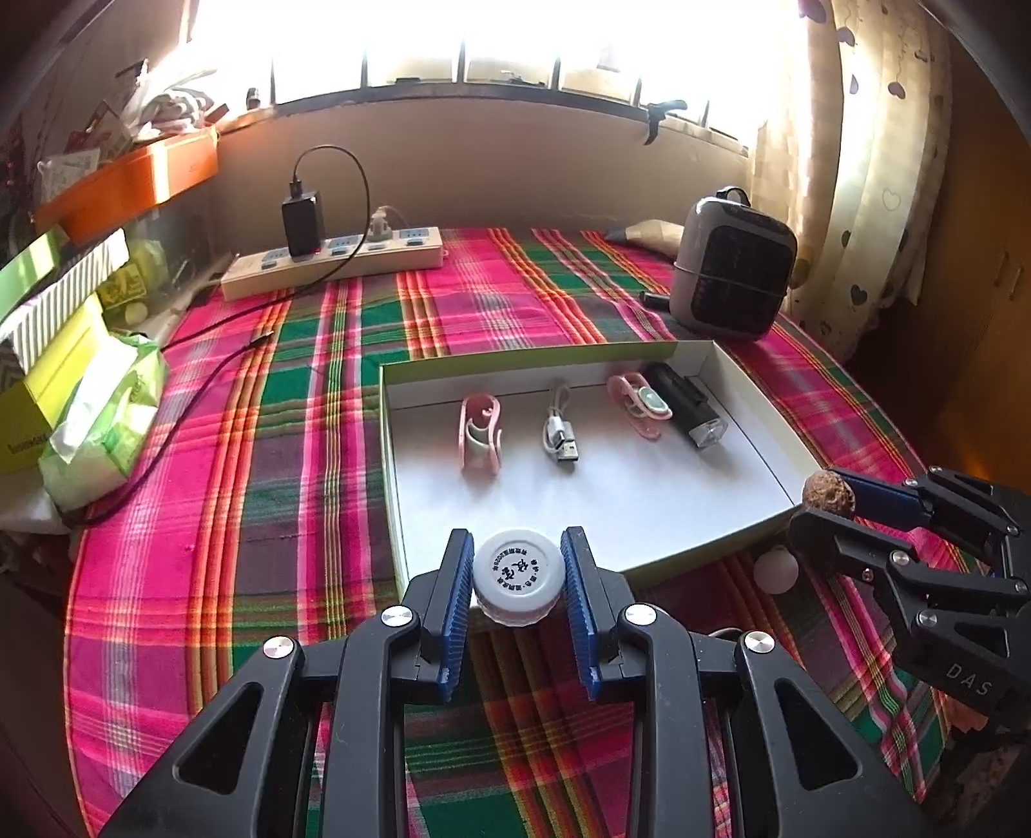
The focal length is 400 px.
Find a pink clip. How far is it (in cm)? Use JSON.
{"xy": [479, 436], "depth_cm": 21.6}
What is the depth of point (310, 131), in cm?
37.6
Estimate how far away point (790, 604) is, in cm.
16.8
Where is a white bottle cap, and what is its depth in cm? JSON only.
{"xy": [517, 574], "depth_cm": 10.6}
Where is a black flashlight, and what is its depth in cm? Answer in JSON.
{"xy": [687, 413], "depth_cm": 23.7}
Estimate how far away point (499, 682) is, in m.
0.142
